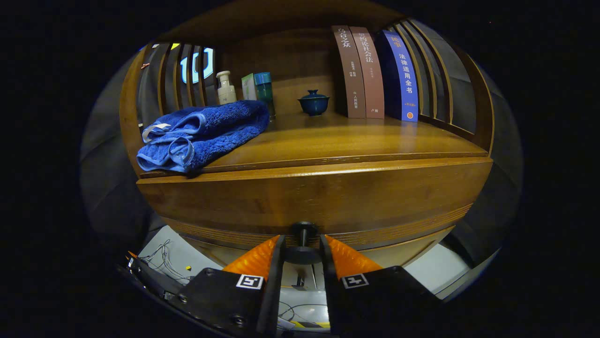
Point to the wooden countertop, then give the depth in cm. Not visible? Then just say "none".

[347, 138], 15 centimeters

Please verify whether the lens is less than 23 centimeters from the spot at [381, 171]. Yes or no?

Yes

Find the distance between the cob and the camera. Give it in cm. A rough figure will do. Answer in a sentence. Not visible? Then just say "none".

none

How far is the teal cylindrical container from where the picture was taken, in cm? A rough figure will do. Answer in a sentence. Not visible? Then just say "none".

The depth is 28 centimeters.

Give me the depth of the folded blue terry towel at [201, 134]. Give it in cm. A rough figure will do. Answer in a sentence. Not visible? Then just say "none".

The camera is 13 centimeters from the folded blue terry towel at [201, 134].

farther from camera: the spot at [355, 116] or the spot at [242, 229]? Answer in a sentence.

The spot at [355, 116] is further.

